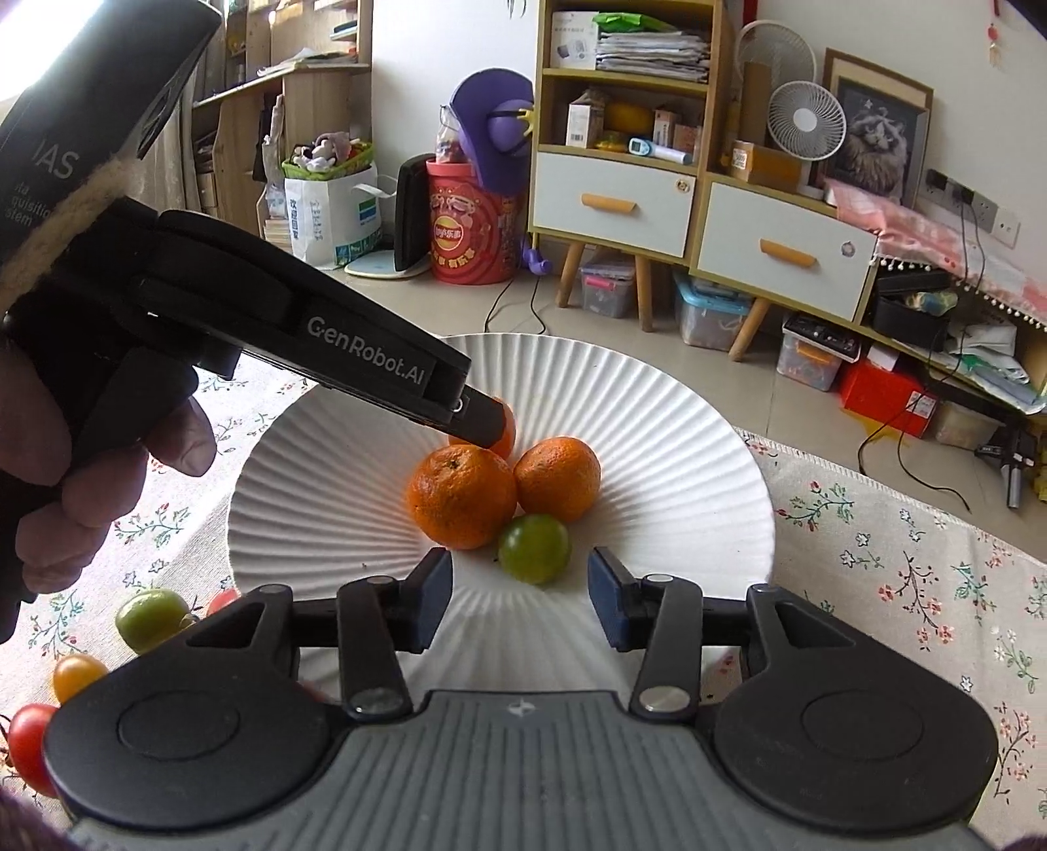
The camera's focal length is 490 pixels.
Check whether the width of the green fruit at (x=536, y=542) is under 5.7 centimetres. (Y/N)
Y.
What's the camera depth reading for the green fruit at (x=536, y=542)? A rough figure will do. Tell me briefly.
Around 17 centimetres.
